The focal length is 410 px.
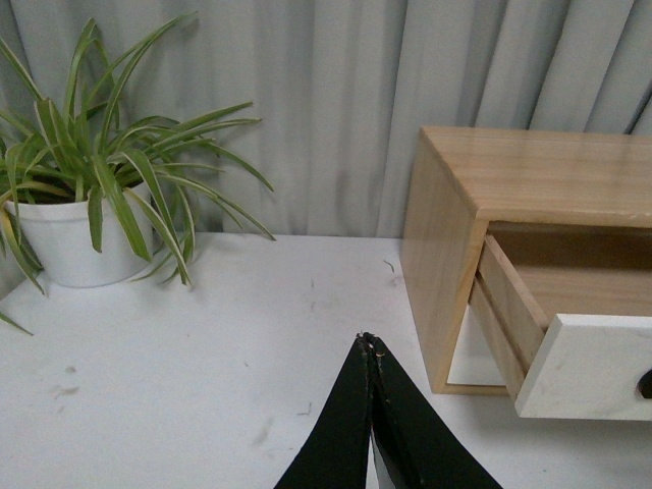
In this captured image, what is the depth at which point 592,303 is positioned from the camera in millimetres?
344

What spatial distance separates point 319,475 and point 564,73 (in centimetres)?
61.7

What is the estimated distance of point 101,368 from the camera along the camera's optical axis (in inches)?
16.72

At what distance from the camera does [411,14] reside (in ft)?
1.61

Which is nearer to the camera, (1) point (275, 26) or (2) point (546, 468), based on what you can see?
(2) point (546, 468)

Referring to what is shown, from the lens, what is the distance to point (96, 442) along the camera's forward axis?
35.2cm

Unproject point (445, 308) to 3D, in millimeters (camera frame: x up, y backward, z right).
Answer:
(-53, -375, 111)

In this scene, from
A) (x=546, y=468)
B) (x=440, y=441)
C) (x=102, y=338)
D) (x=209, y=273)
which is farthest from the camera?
(x=209, y=273)

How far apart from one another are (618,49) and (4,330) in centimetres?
81.8

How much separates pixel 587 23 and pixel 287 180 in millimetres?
438

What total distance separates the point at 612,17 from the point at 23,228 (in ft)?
2.45

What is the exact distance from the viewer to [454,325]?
14.29 inches

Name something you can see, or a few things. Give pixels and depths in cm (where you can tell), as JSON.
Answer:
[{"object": "drawer", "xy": [596, 368], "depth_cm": 22.6}, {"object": "potted spider plant", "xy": [76, 239], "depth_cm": 48.3}, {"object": "cabinet", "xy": [438, 256]}]

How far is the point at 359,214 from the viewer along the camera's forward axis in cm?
67.1

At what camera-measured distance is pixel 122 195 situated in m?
0.45

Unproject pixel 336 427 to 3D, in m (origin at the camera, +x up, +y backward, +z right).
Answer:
(-0.030, -0.068, 0.002)

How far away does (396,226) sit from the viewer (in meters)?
0.68
